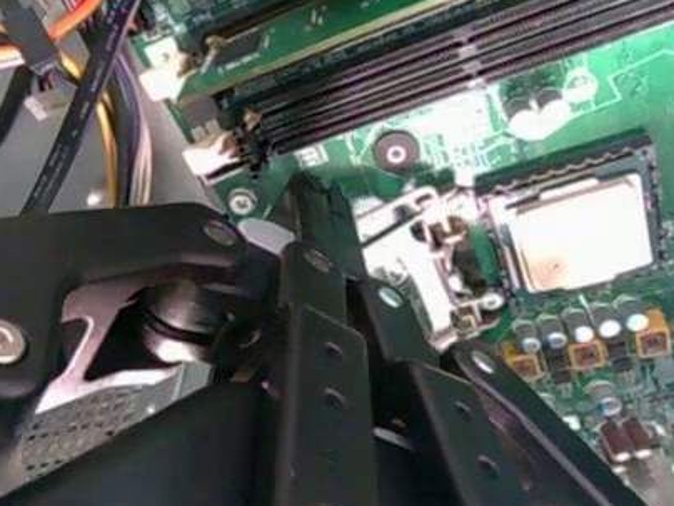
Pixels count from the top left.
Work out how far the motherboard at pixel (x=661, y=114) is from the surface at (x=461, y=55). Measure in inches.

about 2.1 inches

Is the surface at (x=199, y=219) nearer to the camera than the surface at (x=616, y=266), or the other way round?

the surface at (x=199, y=219)

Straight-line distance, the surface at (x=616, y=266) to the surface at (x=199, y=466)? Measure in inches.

about 5.9 inches

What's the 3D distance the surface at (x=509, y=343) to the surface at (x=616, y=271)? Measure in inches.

about 1.6 inches

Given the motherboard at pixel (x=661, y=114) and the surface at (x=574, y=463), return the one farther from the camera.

the motherboard at pixel (x=661, y=114)

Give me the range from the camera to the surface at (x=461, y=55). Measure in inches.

about 6.0 inches

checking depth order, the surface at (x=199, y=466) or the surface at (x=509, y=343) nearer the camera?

the surface at (x=199, y=466)

